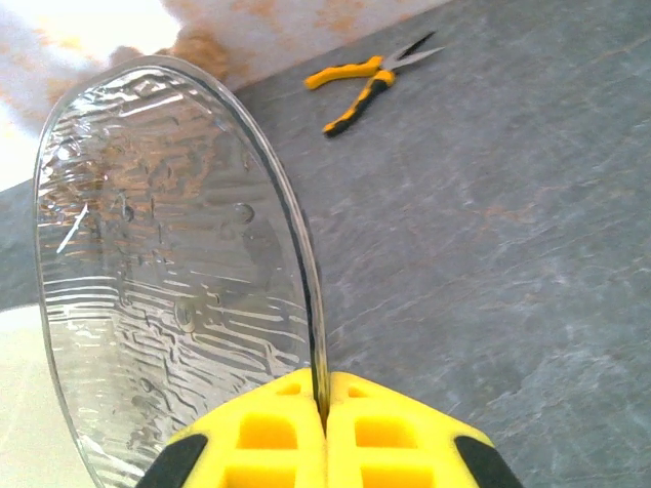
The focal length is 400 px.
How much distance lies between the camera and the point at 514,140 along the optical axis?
0.369m

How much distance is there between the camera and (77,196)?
148 mm

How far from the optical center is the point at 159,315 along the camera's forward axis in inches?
5.53

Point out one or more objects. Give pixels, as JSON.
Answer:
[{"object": "clear plate", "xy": [171, 265]}]

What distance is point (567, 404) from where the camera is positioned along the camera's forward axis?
0.965ft

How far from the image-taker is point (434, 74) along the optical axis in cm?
42.4

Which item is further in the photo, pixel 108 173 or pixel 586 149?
pixel 586 149

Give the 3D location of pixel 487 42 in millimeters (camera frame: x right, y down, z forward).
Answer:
(169, -210, 411)

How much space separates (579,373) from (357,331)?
179 mm

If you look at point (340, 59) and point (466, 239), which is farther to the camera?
point (340, 59)

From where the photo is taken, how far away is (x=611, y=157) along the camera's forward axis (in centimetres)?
33.3

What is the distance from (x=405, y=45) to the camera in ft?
1.464

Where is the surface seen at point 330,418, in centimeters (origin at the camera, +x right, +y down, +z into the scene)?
(0.1, 3.0, 6.9)

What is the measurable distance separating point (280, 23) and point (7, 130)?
42.5 cm

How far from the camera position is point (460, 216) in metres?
0.367

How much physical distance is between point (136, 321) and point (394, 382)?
25.6 cm

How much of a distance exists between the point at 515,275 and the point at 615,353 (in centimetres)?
8.8

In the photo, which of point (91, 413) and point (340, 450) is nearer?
point (340, 450)
